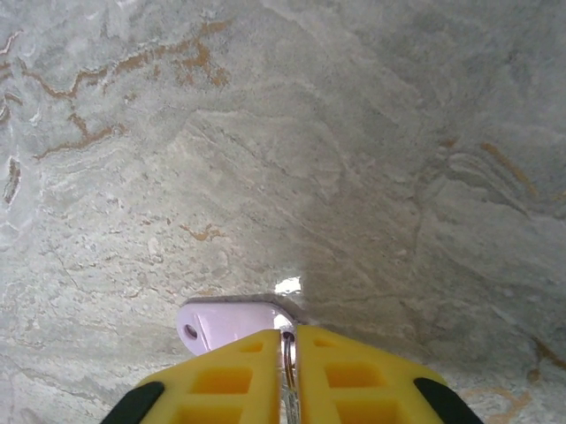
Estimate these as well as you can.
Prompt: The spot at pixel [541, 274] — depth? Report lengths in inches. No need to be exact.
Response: approx. 3 inches

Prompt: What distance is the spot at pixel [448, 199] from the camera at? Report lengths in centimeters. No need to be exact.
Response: approx. 7 centimeters

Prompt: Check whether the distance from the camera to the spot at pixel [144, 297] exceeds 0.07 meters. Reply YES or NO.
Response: YES

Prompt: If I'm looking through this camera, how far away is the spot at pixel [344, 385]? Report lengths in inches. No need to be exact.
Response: approx. 3 inches

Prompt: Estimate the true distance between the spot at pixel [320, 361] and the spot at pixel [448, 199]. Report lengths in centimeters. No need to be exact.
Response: approx. 4 centimeters

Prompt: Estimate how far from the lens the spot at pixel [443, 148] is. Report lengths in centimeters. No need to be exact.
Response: approx. 7 centimeters

